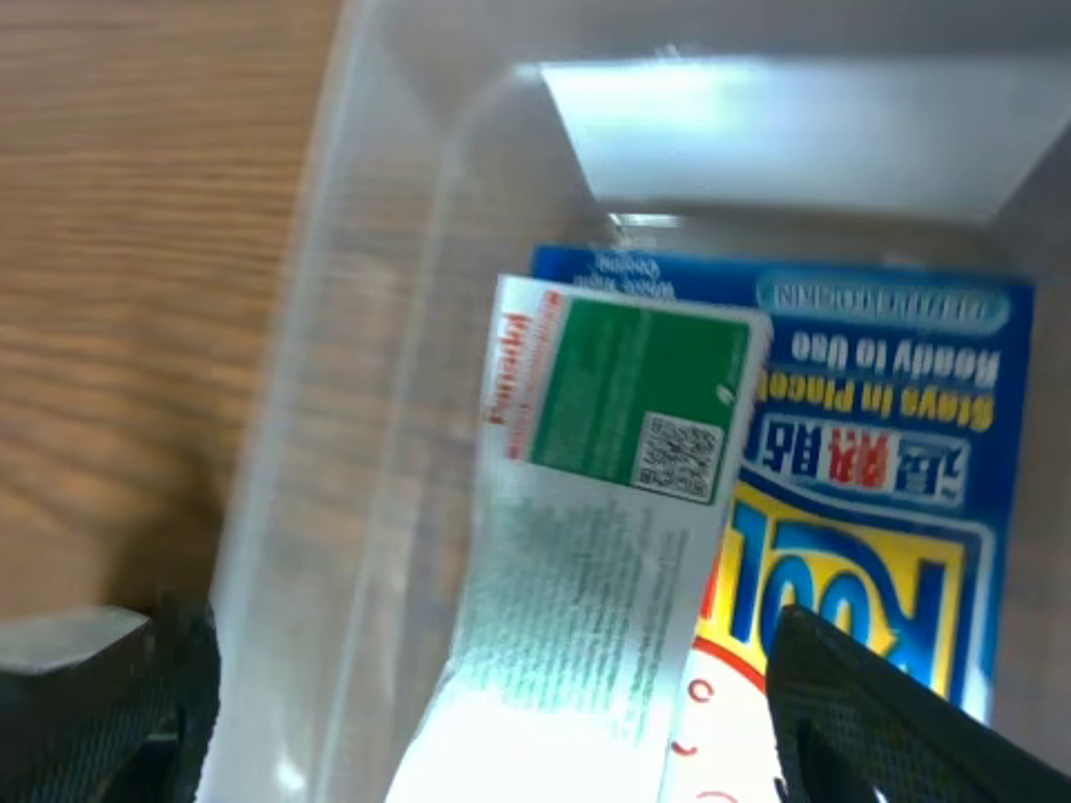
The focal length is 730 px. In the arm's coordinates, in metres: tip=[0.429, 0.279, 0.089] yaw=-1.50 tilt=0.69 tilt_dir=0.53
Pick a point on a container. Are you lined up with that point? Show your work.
Container: pixel (985, 81)
Spot straight below the gripper: (570, 625)
Error right in the picture: about 0.092 m
Error up in the picture: about 0.125 m
Picture right, in the arm's axes = (cos(yaw), sin(yaw)) = (cos(-1.50), sin(-1.50)) = (0.071, -0.997)
Picture up, in the arm's axes = (-sin(yaw), cos(yaw)) = (0.997, 0.071)
Move = error right * picture right + error up * picture up = 0.092 * (0.071, -0.997) + 0.125 * (0.997, 0.071) = (0.131, -0.083) m
Target = tip + move = (0.429, 0.279) + (0.131, -0.083) = (0.560, 0.196) m
Length of the move = sqrt(0.131^2 + (-0.083)^2) = 0.155 m
Lined up (within 0.02 m)? 0.155 >= 0.02, so no
